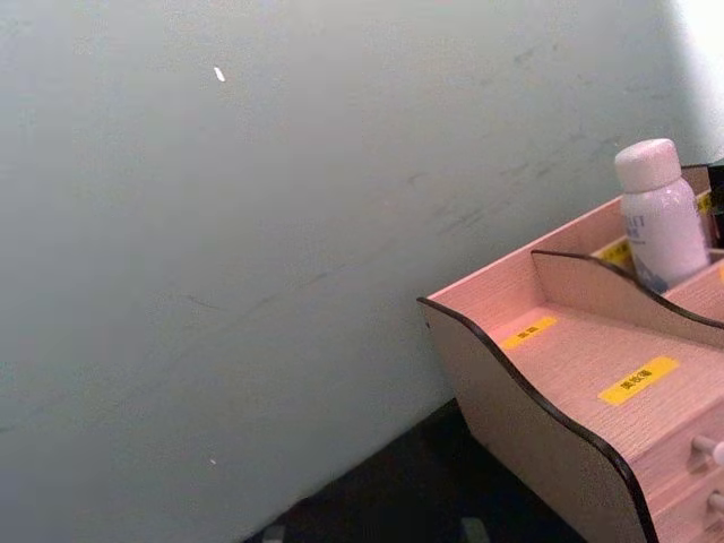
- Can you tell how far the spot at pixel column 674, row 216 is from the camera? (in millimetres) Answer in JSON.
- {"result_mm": 318}
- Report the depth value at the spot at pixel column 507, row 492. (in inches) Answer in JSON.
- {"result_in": 13.9}
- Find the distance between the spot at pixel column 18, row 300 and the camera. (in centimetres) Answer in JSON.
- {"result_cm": 31.2}
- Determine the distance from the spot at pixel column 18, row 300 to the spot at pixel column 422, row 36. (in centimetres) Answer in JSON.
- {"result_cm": 36.9}
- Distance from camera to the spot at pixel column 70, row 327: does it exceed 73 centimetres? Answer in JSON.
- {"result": false}
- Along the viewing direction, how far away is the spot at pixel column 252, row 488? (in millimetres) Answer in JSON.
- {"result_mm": 404}
